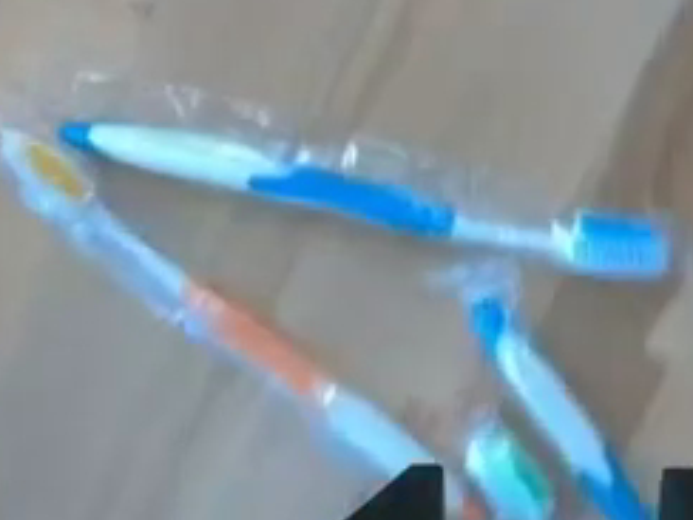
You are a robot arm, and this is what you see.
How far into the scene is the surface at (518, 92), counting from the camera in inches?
10.7 inches

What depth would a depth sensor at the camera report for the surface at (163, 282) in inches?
11.5 inches

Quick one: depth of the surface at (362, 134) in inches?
11.0 inches

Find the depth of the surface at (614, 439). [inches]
11.0 inches

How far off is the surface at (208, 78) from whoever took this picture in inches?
11.1 inches

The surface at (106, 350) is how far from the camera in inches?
11.7 inches

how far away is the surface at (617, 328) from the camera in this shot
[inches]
10.9 inches

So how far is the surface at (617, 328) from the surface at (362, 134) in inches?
3.8 inches

